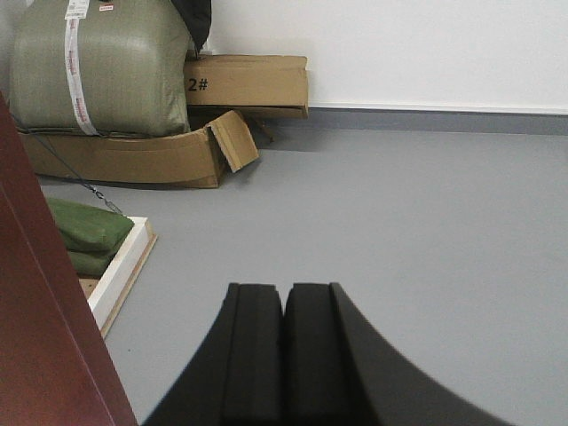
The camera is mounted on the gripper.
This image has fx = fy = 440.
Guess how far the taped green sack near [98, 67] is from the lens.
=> About 1.54 m
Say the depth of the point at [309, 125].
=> About 2.22 m
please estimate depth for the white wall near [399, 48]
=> About 1.95 m
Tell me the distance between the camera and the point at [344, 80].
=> About 2.07 m
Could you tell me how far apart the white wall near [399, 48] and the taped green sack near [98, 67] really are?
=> About 1.24 m
